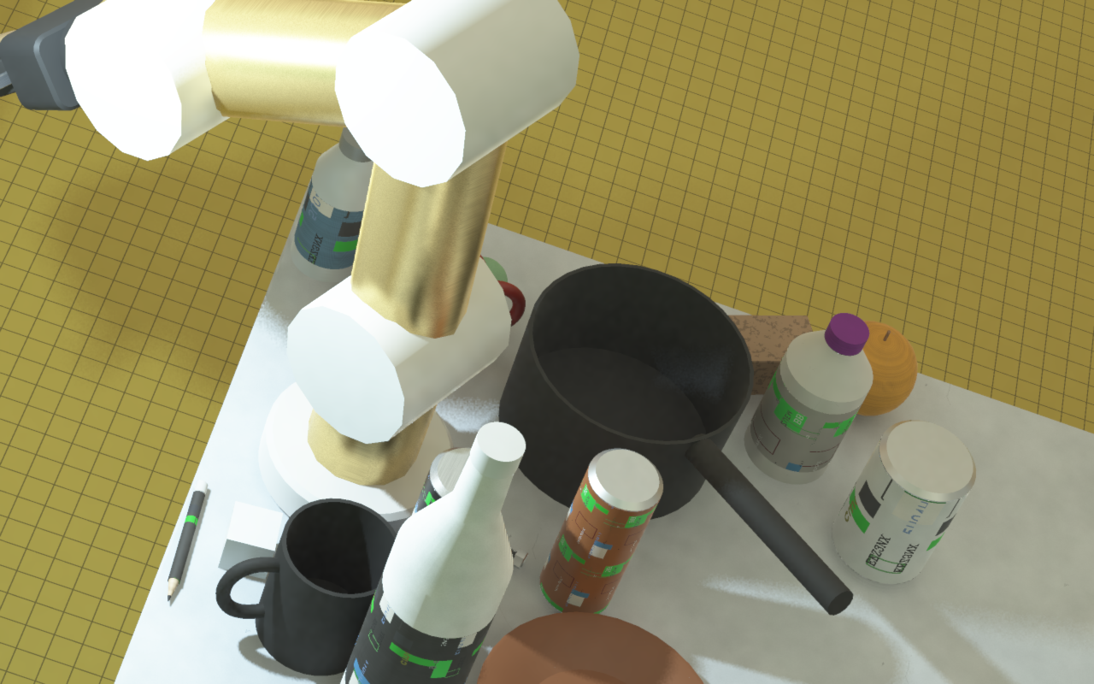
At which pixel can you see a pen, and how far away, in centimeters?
(186, 536), 199.0 centimeters

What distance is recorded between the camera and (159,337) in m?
2.91

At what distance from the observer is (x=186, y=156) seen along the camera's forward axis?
308.0 cm

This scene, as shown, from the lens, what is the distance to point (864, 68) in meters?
3.48

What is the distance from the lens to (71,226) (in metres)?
2.97

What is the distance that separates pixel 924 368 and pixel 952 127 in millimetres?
401

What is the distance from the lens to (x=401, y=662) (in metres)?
1.84

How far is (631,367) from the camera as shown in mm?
2211

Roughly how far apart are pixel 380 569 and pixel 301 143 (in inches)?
49.08

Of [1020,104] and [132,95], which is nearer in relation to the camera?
[132,95]

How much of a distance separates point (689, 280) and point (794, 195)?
209mm

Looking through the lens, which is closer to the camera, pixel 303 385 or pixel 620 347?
pixel 303 385

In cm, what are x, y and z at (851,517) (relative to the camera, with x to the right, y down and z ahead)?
(22.3, 12.8, 212.1)

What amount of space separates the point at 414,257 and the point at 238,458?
27.1 centimetres

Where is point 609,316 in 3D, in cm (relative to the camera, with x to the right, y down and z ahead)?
(4.7, -1.9, 218.9)

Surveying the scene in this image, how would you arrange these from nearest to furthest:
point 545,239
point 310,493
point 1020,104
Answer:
point 310,493 → point 545,239 → point 1020,104

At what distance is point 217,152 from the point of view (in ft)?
10.16

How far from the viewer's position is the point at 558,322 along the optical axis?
2171 millimetres
